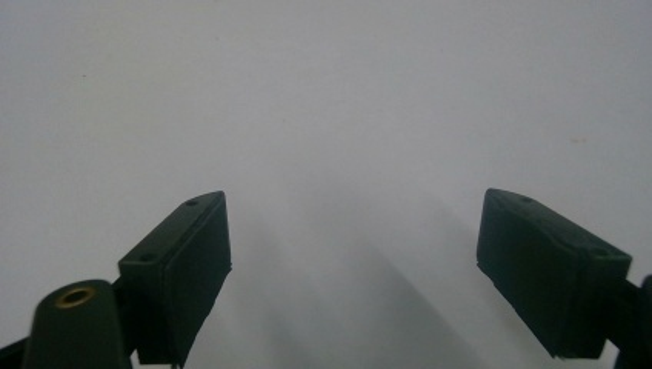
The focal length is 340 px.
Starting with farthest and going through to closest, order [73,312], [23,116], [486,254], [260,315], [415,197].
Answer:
[23,116] > [415,197] > [260,315] > [486,254] > [73,312]

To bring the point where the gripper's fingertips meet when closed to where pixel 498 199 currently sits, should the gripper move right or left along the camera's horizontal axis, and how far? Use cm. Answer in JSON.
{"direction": "right", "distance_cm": 3.5}

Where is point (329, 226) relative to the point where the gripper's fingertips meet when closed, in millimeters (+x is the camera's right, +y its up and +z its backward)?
(-7, -11, -28)

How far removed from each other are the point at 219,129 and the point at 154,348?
12.1cm

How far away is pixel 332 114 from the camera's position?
0.580 feet

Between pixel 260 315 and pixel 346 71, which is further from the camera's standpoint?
pixel 346 71

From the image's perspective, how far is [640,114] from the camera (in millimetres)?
184

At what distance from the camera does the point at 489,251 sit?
88 mm

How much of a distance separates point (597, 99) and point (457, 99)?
8.3 centimetres

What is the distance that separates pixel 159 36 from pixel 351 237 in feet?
0.598

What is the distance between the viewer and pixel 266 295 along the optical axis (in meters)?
0.124

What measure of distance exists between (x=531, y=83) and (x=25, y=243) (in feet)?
0.865

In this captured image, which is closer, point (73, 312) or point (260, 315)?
point (73, 312)

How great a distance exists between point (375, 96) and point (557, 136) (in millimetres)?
97

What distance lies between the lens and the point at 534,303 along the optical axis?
72 mm

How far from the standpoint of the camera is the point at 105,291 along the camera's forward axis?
0.198 feet

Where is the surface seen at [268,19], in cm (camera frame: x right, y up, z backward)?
(-3.9, 11.2, -22.6)

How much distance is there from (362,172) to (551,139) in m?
0.102

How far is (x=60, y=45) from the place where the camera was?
20.5cm

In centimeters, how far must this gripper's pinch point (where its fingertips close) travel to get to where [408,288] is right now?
4.3

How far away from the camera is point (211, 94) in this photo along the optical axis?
18.3 cm

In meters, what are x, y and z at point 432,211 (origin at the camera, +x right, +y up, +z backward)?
(0.047, -0.012, -0.146)

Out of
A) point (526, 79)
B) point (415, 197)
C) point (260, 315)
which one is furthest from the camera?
point (526, 79)

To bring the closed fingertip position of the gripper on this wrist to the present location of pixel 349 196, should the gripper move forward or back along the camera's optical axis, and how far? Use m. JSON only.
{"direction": "forward", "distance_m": 0.037}

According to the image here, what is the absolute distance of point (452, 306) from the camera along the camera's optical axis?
0.405 feet

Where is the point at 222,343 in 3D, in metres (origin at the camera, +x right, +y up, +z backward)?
(-0.036, -0.055, -0.115)

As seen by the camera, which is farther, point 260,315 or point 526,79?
point 526,79
